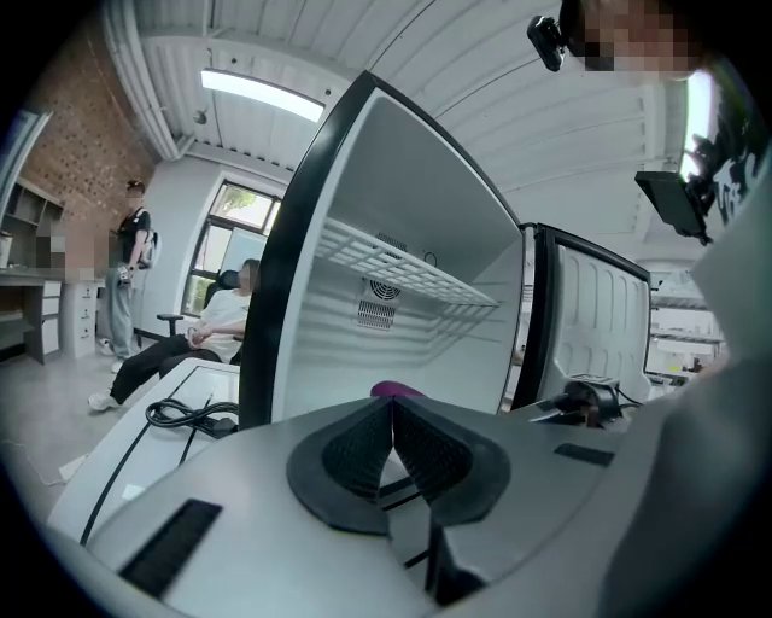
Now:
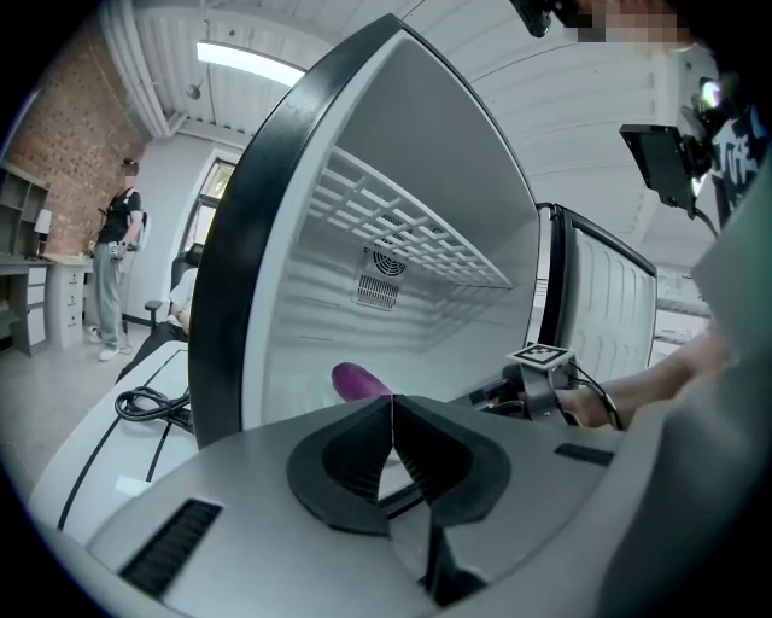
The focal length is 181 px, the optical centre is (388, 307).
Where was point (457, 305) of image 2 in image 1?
[450, 323]
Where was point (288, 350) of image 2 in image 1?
[301, 367]
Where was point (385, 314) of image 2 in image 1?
[384, 333]
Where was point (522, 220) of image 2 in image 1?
[505, 243]
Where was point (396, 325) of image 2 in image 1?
[394, 342]
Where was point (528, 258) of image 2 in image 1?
[512, 278]
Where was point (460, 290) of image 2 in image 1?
[452, 308]
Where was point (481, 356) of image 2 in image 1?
[473, 369]
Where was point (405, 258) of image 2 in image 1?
[399, 285]
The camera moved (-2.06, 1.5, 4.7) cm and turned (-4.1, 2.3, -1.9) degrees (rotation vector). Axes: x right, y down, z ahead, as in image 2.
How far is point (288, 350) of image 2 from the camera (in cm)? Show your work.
In image 1: (301, 367)
Lens distortion: too large to triangulate
Depth ≈ 25.5 cm
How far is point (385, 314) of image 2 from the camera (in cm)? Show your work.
In image 1: (384, 333)
Lens distortion: small
Corrected for the turn = (384, 333) rotated by (4.1, -2.3, 1.9) degrees = (376, 320)
Disparity in x = 376 - 385 = -9 px, too small to triangulate
Depth ≈ 35.8 cm
